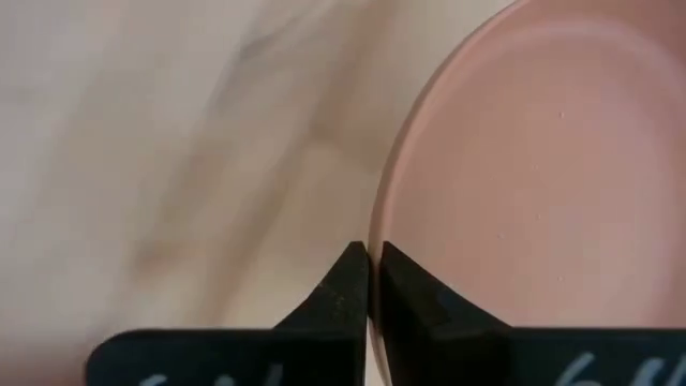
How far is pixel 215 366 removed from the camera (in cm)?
3.6

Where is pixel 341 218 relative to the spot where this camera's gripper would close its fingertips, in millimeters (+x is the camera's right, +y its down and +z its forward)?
(-10, -6, 79)

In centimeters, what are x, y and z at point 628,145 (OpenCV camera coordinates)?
(12.3, -2.1, 14.7)

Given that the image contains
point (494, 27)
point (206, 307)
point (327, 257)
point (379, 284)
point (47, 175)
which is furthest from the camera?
point (327, 257)

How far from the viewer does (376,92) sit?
190 mm

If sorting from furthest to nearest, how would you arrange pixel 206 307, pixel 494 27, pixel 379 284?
pixel 206 307 > pixel 494 27 > pixel 379 284

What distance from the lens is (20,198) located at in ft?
0.445

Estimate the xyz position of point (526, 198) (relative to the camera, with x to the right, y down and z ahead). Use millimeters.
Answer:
(72, 2, 134)

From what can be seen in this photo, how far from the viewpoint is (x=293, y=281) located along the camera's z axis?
18.0 cm

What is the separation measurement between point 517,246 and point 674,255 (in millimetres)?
92

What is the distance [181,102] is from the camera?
15.5 centimetres

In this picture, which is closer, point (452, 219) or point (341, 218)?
point (452, 219)

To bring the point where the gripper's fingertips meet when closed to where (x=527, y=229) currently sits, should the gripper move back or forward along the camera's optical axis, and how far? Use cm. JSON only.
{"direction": "forward", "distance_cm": 2.7}

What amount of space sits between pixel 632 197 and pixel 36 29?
0.256m

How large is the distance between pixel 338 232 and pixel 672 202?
0.157 m

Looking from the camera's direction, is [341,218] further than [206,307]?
Yes

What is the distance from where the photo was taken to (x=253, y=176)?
6.65 inches

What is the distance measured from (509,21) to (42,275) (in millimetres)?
202

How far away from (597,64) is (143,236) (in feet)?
0.663

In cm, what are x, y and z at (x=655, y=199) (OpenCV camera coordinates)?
(14.2, 0.2, 15.5)

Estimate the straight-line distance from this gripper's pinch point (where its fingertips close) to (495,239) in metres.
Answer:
0.053

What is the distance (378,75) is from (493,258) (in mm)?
113

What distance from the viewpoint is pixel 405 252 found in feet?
0.382

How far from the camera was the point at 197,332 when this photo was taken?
35mm

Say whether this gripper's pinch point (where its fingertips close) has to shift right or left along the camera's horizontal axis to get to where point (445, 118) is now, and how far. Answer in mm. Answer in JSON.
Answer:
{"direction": "right", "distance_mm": 25}

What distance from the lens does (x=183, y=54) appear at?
0.503 ft

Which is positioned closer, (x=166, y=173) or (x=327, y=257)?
(x=166, y=173)
